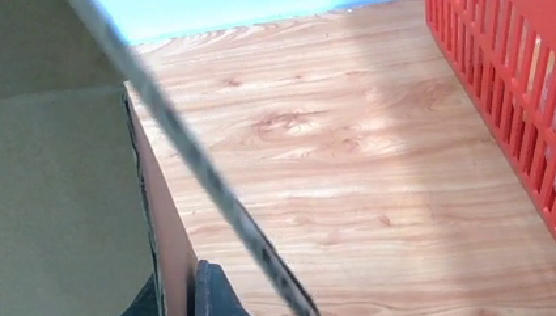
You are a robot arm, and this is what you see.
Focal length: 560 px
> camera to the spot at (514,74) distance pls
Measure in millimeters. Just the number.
351
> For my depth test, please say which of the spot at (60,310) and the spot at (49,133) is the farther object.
spot at (60,310)
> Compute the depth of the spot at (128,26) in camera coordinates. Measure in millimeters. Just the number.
579
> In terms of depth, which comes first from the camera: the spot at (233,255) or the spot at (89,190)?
spot at (89,190)
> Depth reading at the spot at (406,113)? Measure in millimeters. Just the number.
448
